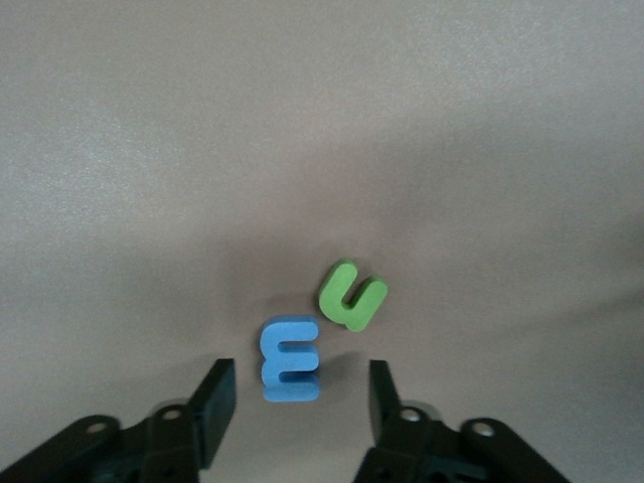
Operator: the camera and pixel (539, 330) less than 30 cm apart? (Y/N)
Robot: Y.
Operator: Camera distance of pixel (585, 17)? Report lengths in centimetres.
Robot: About 14.6 cm from the camera.
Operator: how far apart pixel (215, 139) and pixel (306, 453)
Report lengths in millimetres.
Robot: My estimate is 144 mm.
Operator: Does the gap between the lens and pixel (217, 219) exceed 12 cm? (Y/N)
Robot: Y.
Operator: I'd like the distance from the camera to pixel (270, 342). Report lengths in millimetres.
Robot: About 160 mm.
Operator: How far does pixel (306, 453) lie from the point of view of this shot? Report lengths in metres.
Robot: It's 0.180 m away.
